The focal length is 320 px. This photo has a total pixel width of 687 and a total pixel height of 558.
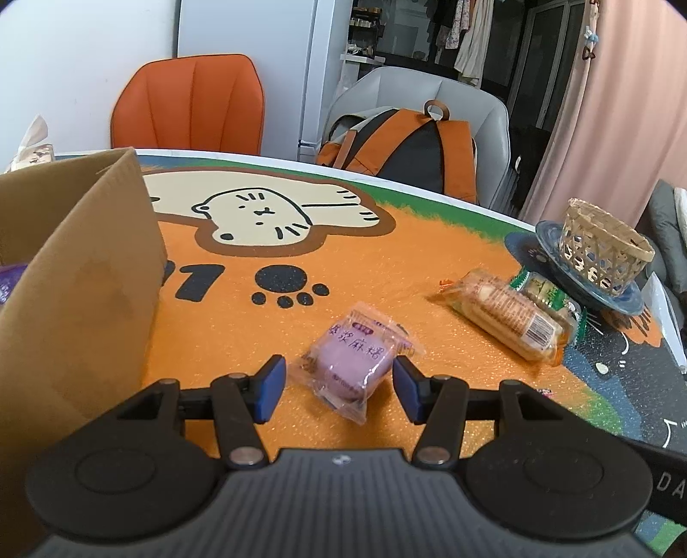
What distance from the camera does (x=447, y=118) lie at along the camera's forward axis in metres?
0.61

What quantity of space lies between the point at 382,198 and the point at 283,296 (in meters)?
0.19

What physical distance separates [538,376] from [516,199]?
156.6 centimetres

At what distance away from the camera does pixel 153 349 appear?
0.521 feet

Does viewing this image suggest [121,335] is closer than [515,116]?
Yes

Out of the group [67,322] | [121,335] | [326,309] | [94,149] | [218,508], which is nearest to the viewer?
[218,508]

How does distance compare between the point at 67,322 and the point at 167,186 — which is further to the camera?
the point at 167,186

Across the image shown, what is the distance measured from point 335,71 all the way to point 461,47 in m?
1.41

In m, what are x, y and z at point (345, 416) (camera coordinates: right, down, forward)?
(0.002, 0.061, 0.144)

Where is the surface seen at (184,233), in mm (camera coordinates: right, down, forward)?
(-133, -45, 247)

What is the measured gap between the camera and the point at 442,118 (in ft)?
2.02

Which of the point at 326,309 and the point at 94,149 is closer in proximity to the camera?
the point at 326,309

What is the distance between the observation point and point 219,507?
0.04 m

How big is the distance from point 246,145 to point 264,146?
15.1cm

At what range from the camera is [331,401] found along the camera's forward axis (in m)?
0.14

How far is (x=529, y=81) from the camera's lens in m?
1.95

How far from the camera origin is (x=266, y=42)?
0.73m

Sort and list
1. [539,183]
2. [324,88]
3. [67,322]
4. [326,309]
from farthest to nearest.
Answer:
1. [539,183]
2. [324,88]
3. [326,309]
4. [67,322]

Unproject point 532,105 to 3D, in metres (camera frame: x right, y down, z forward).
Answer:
(1.519, -1.436, 1.905)

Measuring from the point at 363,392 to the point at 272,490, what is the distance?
90mm

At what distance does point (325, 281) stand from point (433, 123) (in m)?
0.58

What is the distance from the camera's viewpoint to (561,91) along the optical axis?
1.43 m

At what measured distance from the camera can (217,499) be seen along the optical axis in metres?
0.04
